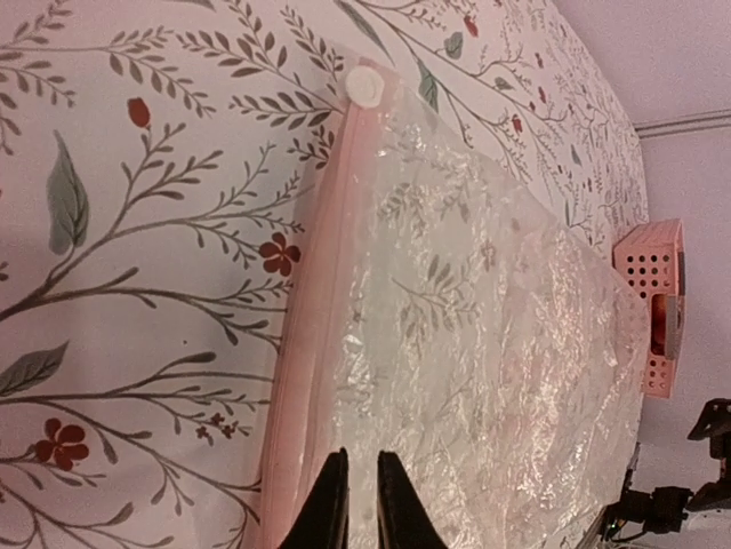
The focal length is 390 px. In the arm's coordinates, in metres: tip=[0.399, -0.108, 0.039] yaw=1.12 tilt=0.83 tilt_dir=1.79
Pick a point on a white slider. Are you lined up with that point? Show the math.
White slider: pixel (363, 82)
Where the gripper would land if lowered vertically: (286, 424)
Gap right in the picture ≈ 0.034 m
Gap up in the picture ≈ 0.131 m
Picture right, in the arm's axes = (cos(yaw), sin(yaw)) = (cos(1.12), sin(1.12)) = (0.436, 0.900)
Picture up, in the arm's axes = (-sin(yaw), cos(yaw)) = (-0.900, 0.436)
Move = gap right × picture right + gap up × picture up = 0.034 × (0.436, 0.900) + 0.131 × (-0.900, 0.436) = (-0.103, 0.088) m
Target = tip + move = (0.399, -0.108) + (-0.103, 0.088) = (0.296, -0.020) m
Distance to move = √((-0.103)² + 0.088²) = 0.135 m
Lined up (within 0.02 m)? 0.135 ≥ 0.02, so no
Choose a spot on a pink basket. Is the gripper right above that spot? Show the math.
Pink basket: pixel (651, 256)
Where the gripper would land if lowered vertically: (286, 424)
Gap right in the picture ≈ 0.433 m
Gap up in the picture ≈ 0.074 m
Picture right, in the arm's axes = (cos(yaw), sin(yaw)) = (cos(1.12), sin(1.12)) = (0.436, 0.900)
Picture up, in the arm's axes = (-sin(yaw), cos(yaw)) = (-0.900, 0.436)
Move = gap right × picture right + gap up × picture up = 0.433 × (0.436, 0.900) + 0.074 × (-0.900, 0.436) = (0.122, 0.422) m
Target = tip + move = (0.399, -0.108) + (0.122, 0.422) = (0.521, 0.314) m
Distance to move = √(0.122² + 0.422²) = 0.439 m
Lined up (within 0.02 m)? 0.439 ≥ 0.02, so no
